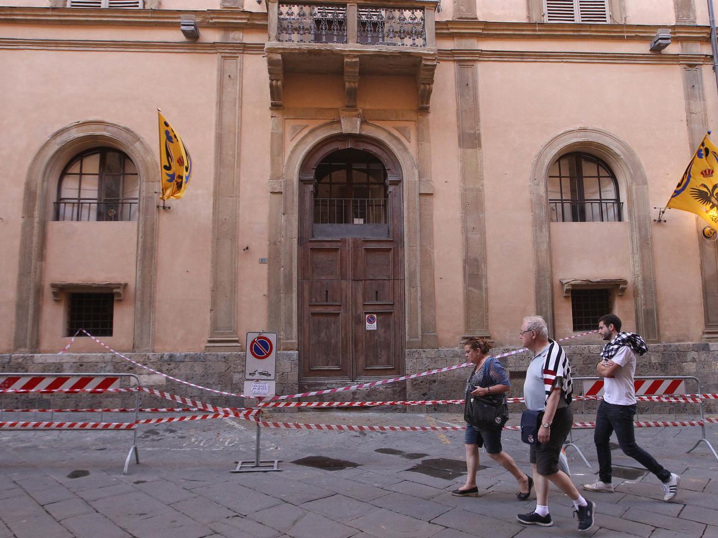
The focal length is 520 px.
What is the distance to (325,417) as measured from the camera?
947 centimetres

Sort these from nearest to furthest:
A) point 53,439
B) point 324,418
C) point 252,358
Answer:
point 252,358 < point 53,439 < point 324,418

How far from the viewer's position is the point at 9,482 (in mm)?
5583

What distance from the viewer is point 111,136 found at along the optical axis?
1064cm

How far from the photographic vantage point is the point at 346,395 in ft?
33.1

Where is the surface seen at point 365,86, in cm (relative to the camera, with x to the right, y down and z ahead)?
(14, -388, 1097)

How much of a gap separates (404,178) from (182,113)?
4798 mm

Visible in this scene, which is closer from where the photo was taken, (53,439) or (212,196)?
(53,439)

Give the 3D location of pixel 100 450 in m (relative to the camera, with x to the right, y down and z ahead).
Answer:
(-3.47, 2.43, 7.01)

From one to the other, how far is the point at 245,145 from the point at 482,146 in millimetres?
4981

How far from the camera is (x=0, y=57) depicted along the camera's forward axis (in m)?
10.8

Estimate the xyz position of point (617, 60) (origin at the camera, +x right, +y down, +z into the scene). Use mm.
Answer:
(5751, -4642, 11377)

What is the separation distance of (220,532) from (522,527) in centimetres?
247

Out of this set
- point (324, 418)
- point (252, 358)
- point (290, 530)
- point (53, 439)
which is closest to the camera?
point (290, 530)

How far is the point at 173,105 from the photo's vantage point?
10.8 meters

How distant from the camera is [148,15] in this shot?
1088cm

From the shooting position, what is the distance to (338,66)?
10.6 metres

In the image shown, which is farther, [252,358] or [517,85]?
[517,85]

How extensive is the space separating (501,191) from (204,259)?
6255mm

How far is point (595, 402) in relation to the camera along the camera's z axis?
1018 centimetres

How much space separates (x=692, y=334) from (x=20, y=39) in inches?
598

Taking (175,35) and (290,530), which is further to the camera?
(175,35)

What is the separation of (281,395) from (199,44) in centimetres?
744
